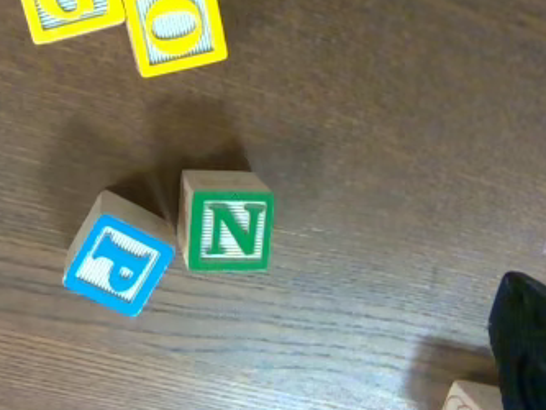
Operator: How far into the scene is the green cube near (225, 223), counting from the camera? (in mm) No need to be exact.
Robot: It's roughly 189 millimeters from the lens.
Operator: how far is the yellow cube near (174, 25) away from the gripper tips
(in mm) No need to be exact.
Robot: Around 105 millimeters to the yellow cube near (174, 25).
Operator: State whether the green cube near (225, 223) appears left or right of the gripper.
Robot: Right, that's it.
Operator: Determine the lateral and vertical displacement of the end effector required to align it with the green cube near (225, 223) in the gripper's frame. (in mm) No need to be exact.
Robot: Shift 11 millimeters right and 42 millimeters down.
